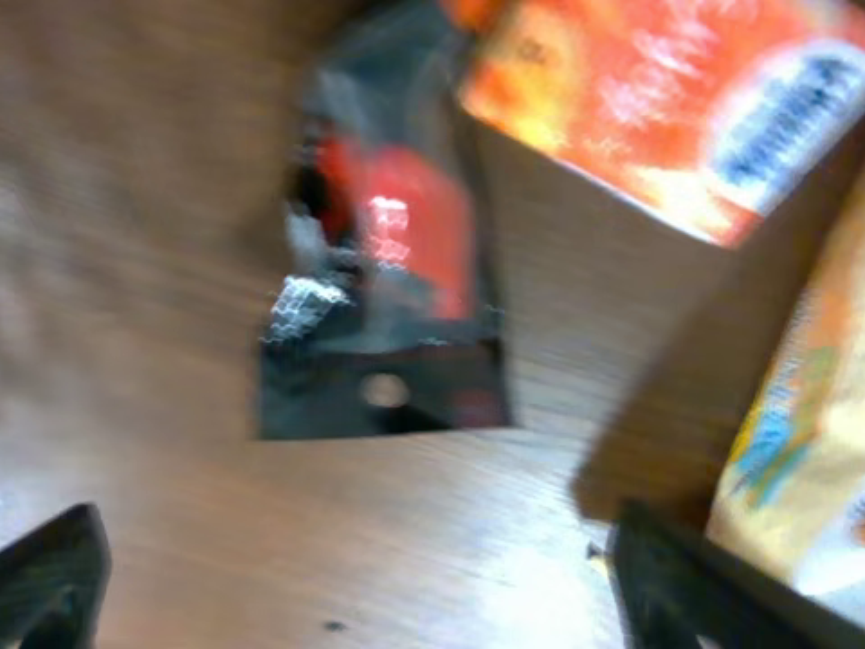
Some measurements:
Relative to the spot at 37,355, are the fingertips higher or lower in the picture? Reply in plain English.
The fingertips are lower in the picture.

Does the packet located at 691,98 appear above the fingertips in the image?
Yes.

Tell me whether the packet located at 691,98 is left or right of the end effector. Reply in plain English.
Horizontally, the packet located at 691,98 is offset from the gripper to the right.

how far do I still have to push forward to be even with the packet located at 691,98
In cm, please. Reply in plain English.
The approach-axis offset between the TCP and the packet located at 691,98 is 6.5 cm.

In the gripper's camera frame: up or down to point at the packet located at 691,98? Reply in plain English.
To point right at the packet located at 691,98, the image-frame shift for the gripper is up.

